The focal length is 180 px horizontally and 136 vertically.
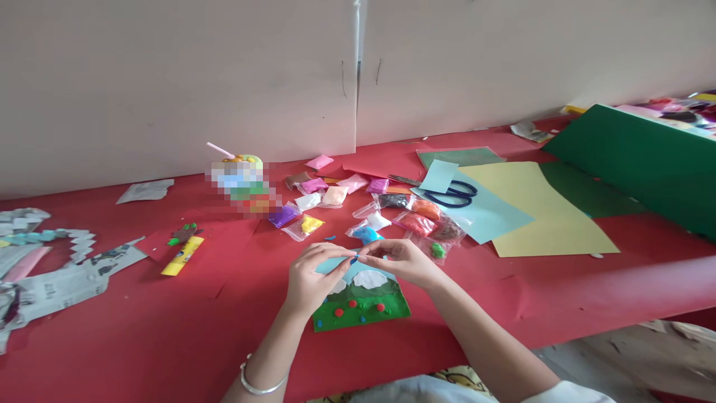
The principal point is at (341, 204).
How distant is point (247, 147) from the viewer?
46.8 centimetres

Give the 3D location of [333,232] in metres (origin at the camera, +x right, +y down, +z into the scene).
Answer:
(-0.016, 0.079, 0.381)

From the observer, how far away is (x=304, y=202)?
42.8 cm

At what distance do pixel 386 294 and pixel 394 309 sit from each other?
0.027m

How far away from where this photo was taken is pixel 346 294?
1.004 ft

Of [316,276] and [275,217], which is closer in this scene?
[316,276]

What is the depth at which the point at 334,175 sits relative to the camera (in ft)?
1.633

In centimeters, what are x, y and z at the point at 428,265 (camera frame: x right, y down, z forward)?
(11.5, 10.7, 23.8)

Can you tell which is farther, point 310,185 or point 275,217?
point 310,185

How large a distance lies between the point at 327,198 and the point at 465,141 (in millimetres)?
489

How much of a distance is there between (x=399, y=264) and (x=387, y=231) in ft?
0.477

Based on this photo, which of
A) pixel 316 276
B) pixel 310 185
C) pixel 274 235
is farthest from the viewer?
pixel 310 185

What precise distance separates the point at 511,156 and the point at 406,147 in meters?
0.275

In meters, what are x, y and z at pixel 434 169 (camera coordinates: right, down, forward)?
(0.240, -0.115, 0.464)

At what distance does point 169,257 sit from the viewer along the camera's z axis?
37.7 cm

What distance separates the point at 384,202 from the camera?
15.69 inches

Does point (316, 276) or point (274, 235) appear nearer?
point (316, 276)

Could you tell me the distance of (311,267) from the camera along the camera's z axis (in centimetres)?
22.9

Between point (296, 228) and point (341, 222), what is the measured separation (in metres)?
0.098

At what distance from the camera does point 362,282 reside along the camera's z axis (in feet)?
1.037

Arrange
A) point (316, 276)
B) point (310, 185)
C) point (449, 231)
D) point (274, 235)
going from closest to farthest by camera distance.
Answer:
point (316, 276) → point (449, 231) → point (274, 235) → point (310, 185)

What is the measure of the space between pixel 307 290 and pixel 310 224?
183 millimetres

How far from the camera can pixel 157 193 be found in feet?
1.612
